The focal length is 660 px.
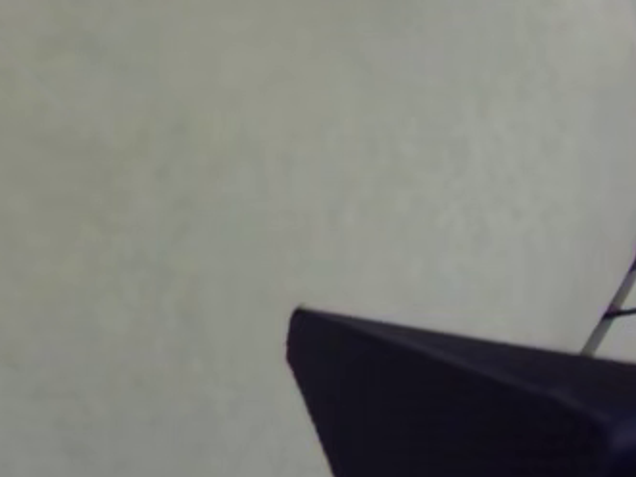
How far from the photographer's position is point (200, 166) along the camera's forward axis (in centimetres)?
26.2

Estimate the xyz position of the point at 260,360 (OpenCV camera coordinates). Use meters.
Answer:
(-0.023, 0.053, 0.287)

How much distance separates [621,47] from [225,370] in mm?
434

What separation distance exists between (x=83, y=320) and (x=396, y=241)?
0.535ft

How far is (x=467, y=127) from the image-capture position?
36.8 cm

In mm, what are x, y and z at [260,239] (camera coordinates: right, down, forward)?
(-24, 0, 283)

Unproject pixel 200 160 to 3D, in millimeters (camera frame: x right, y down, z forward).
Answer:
(-47, -31, 262)

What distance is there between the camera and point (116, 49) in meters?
0.24

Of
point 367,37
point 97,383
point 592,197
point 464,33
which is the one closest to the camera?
point 97,383

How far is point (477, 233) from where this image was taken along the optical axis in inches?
14.84

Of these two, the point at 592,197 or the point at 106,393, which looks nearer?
the point at 106,393

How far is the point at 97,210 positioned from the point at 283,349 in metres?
0.11

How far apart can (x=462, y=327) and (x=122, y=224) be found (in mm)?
214

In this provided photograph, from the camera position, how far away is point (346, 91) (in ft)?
1.01

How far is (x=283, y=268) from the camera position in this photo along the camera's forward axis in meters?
0.29

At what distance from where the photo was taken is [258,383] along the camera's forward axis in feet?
0.94

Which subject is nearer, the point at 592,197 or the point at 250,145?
the point at 250,145

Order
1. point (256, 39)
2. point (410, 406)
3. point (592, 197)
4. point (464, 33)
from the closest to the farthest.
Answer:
point (410, 406) < point (256, 39) < point (464, 33) < point (592, 197)

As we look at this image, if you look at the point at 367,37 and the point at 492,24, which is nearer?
the point at 367,37

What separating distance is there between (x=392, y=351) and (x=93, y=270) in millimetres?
176

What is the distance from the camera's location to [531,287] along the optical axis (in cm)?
41.9

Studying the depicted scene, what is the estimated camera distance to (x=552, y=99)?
1.407 feet
